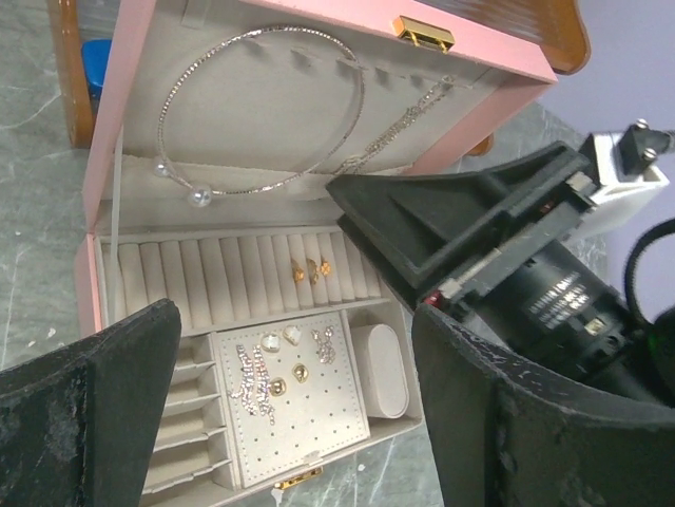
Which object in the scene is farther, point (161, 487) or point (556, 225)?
point (161, 487)

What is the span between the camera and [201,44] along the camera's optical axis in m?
0.182

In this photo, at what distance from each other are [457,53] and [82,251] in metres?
0.242

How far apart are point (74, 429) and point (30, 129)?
1.039 ft

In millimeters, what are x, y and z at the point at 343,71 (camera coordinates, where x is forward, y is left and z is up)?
(228, -3, 91)

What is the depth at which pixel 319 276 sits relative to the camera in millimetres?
356

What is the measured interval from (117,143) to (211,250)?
0.408 ft

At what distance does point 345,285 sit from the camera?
1.212 ft

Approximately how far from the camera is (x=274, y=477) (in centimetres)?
28.5

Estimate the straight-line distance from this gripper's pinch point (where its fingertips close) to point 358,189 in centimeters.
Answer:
11.7

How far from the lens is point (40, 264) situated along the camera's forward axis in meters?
0.302

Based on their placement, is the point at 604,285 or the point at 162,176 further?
the point at 162,176

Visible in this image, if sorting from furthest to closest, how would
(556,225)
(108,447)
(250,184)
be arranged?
(250,184)
(556,225)
(108,447)

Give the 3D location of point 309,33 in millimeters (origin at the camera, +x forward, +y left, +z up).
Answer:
(196, 12, 95)

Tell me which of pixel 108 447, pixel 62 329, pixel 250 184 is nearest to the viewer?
pixel 108 447

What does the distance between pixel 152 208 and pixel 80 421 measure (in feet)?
0.679

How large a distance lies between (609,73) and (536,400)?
804mm

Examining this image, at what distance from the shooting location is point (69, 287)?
0.310m

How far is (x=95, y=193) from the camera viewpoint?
23.3cm

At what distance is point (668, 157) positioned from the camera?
827 millimetres

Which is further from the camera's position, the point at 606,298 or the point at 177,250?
the point at 177,250

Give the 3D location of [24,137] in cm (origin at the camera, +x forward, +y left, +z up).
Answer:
(31.3, 22.5, 8.3)

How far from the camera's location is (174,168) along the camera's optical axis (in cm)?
24.9

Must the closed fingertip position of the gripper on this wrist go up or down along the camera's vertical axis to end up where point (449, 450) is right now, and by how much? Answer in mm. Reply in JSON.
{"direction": "down", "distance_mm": 29}

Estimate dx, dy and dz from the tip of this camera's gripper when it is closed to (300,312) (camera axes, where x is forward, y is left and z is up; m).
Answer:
(0.179, 0.013, -0.024)

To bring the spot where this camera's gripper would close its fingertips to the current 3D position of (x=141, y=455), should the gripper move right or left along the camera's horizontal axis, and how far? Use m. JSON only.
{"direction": "left", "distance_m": 0.037}

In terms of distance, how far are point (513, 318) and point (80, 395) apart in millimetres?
196
